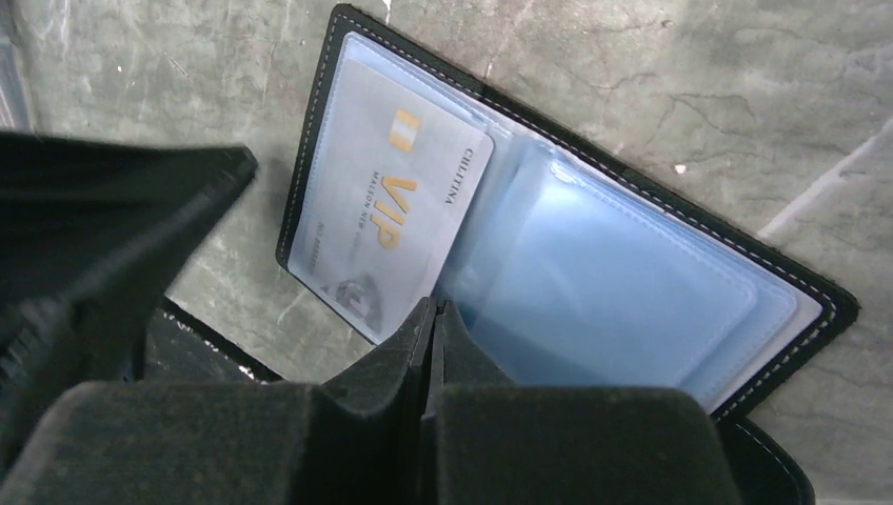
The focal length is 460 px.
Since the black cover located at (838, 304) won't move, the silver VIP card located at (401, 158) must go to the right in the image to meet it.
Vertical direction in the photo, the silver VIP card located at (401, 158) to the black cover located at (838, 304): down.
